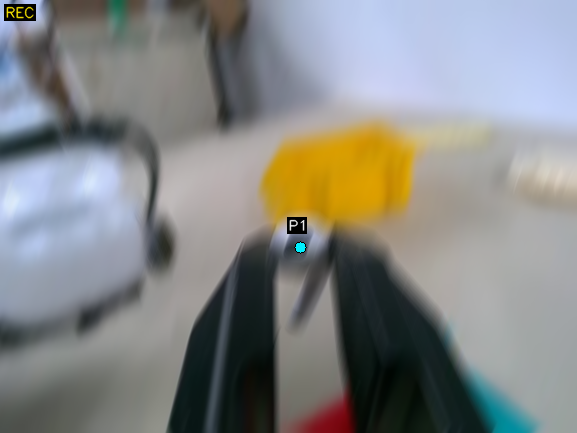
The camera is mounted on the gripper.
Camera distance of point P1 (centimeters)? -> Close to 9.8 cm.
